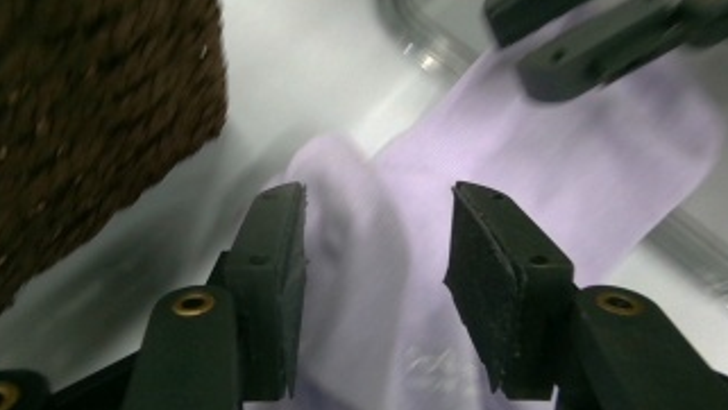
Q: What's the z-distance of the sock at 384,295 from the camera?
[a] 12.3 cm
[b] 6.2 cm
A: [a] 12.3 cm
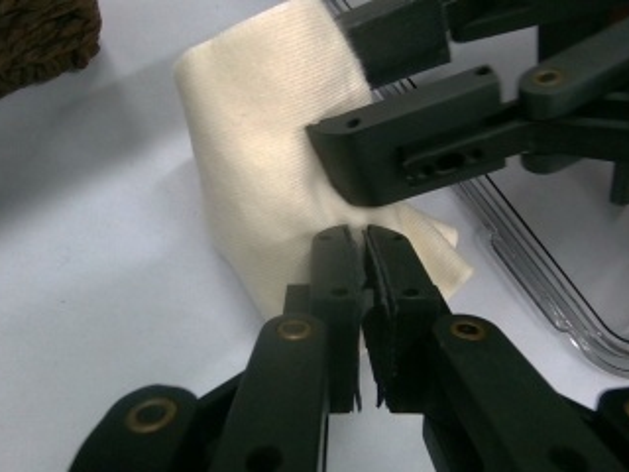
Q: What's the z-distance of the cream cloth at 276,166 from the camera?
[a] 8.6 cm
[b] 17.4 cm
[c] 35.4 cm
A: [a] 8.6 cm
